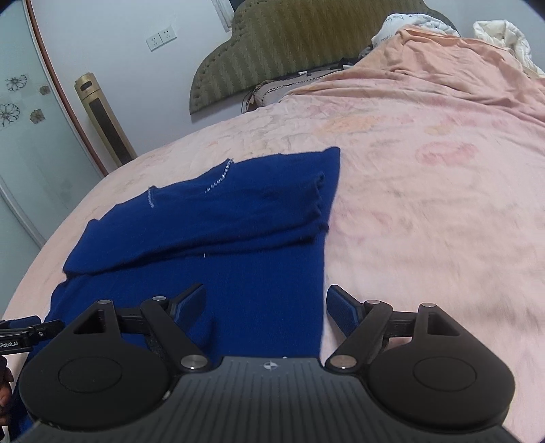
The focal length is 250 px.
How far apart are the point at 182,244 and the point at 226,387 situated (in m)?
0.229

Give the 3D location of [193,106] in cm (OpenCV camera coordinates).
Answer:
(-45.7, -73.2, 134.2)

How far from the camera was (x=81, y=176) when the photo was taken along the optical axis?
4.104ft

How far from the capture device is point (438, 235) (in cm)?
17.2

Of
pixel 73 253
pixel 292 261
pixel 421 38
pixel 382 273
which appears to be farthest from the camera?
pixel 421 38

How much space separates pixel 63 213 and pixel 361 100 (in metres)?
1.450

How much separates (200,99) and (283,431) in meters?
1.575

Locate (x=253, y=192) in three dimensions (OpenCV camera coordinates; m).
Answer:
(-0.019, -0.044, 0.301)

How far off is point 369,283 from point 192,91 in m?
1.505

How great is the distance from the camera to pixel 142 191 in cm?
49.5

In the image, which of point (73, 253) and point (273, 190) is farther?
point (73, 253)

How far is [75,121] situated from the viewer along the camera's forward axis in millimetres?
1211

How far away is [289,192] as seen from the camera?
0.267m

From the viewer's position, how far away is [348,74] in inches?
22.67

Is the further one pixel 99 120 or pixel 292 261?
pixel 99 120

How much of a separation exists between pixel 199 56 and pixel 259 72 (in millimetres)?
373

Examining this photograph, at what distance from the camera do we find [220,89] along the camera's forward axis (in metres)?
1.313

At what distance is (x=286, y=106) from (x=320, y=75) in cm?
71.4

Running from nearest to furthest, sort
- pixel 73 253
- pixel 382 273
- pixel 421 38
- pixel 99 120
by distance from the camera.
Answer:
1. pixel 382 273
2. pixel 73 253
3. pixel 421 38
4. pixel 99 120

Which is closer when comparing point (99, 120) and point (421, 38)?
point (421, 38)

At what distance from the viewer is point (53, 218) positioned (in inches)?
37.72

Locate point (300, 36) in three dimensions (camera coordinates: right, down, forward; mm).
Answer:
(180, -1134, 1174)

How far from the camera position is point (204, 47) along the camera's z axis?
1173mm
